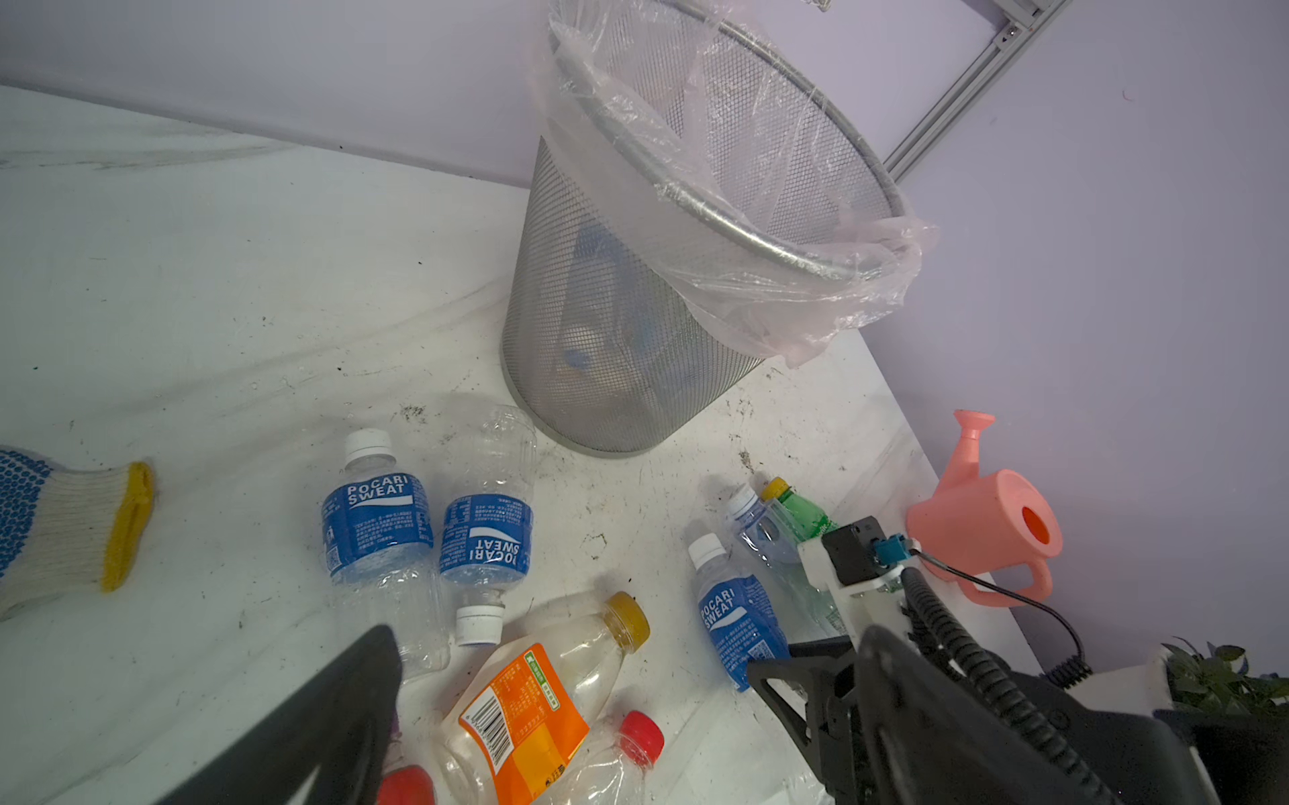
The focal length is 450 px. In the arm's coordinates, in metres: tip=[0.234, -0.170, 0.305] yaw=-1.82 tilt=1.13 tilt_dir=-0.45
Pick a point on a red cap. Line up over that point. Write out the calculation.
Red cap: at (638, 736)
Where the gripper would land: (463, 717)
Offset right in the image ~ 0.119 m
Offset up in the image ~ -0.009 m
Image right, in the arm's axes = (cos(yaw), sin(yaw)) = (cos(-1.82), sin(-1.82)) = (-0.247, -0.969)
Image up, in the arm's axes = (-sin(yaw), cos(yaw)) = (0.969, -0.247)
Move = offset right * image right + offset up * image up = 0.119 * (-0.247, -0.969) + (-0.009) * (0.969, -0.247) = (-0.038, -0.113) m
New position = tip + move = (0.234, -0.170) + (-0.038, -0.113) = (0.196, -0.283) m
Length of the move = sqrt((-0.038)**2 + (-0.113)**2) = 0.119 m
Lined up to begin with (within 0.02 m)? 0.119 >= 0.02, so no
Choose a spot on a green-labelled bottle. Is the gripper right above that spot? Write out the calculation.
Green-labelled bottle: at (803, 510)
Where the gripper would land: (463, 717)
Offset right in the image ~ 0.303 m
Offset up in the image ~ 0.170 m
Image right, in the arm's axes = (cos(yaw), sin(yaw)) = (cos(-1.82), sin(-1.82)) = (-0.247, -0.969)
Image up, in the arm's axes = (-sin(yaw), cos(yaw)) = (0.969, -0.247)
Move = offset right * image right + offset up * image up = 0.303 * (-0.247, -0.969) + 0.170 * (0.969, -0.247) = (0.090, -0.336) m
New position = tip + move = (0.234, -0.170) + (0.090, -0.336) = (0.324, -0.506) m
Length of the move = sqrt(0.090**2 + (-0.336)**2) = 0.348 m
Lined up (within 0.02 m)? 0.348 >= 0.02, so no
